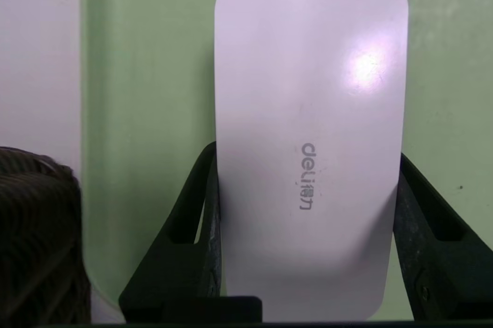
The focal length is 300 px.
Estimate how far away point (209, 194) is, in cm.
10.3
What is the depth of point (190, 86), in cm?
14.3
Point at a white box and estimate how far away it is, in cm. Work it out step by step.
Position in the image: (308, 108)
Endpoints: (216, 156), (399, 156)
Size in the image = 399 - 216 = 183 px
True size ≈ 6.7 cm
Distance = focal length × true size / size in the image = 300 × 6.7 / 183 = 11.0 cm
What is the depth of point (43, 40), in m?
0.150
